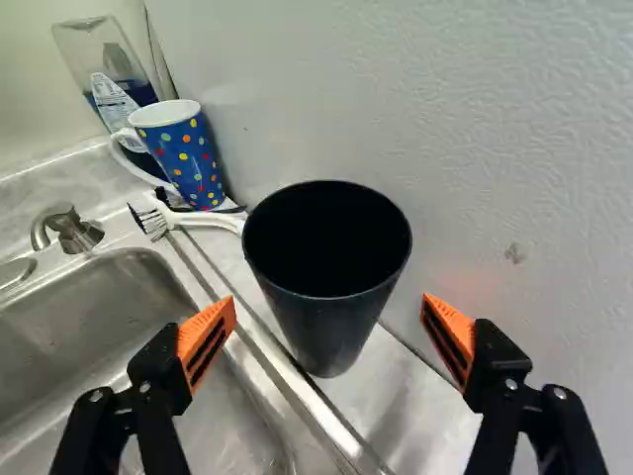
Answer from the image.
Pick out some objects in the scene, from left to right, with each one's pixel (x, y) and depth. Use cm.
1. stainless steel sink: [74, 327], 34.2 cm
2. metal faucet: [76, 236], 32.9 cm
3. clear plastic soap bottle: [88, 47], 27.2 cm
4. white dish brush: [154, 223], 32.9 cm
5. blue polka dot mug: [175, 133], 29.2 cm
6. black cup: [326, 257], 19.1 cm

